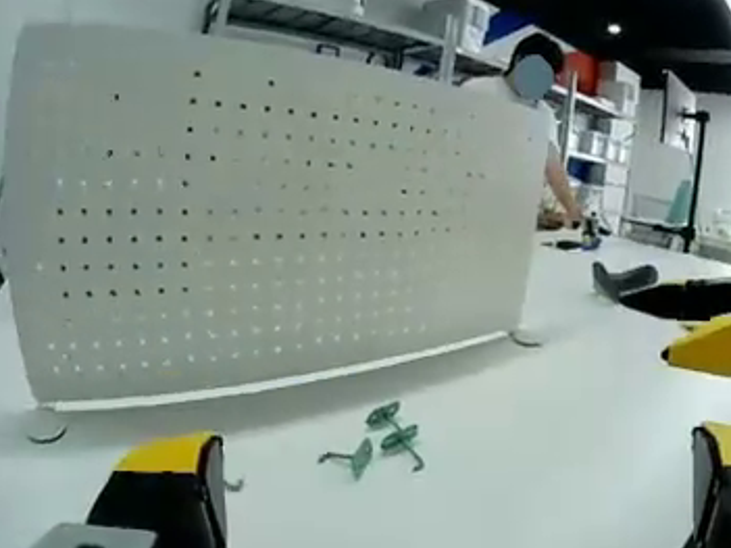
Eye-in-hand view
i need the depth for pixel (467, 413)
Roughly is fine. 47 centimetres.
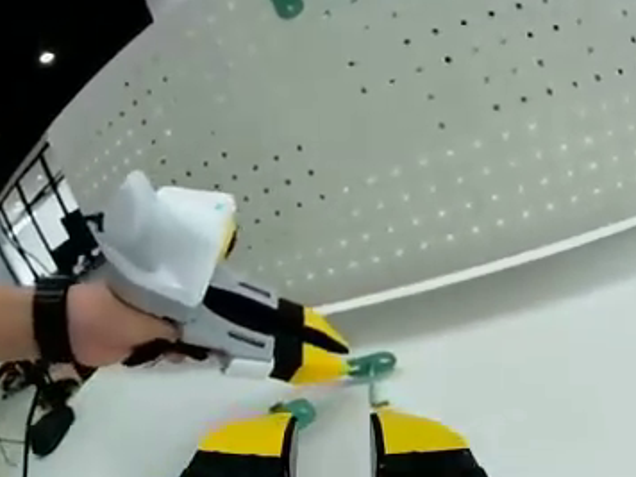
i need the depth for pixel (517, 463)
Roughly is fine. 16 centimetres.
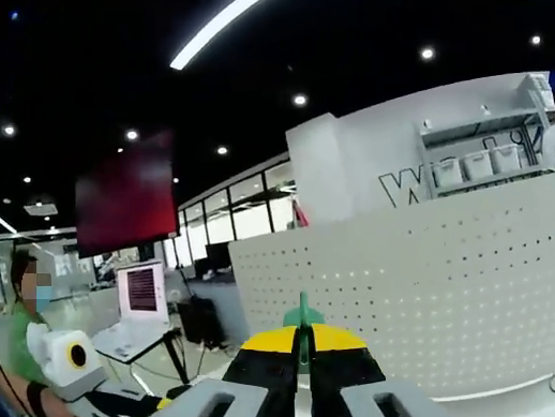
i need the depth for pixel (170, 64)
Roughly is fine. 137 centimetres.
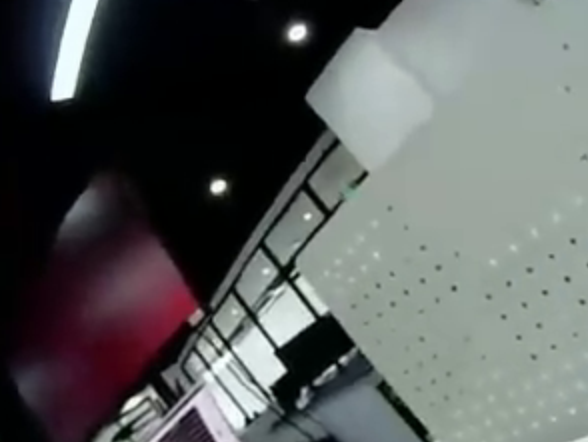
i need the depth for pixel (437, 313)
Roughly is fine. 42 centimetres.
